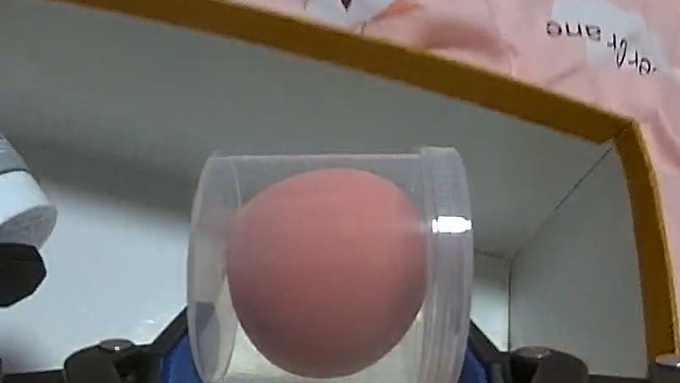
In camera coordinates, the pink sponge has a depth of 121mm.
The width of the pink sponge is 39mm.
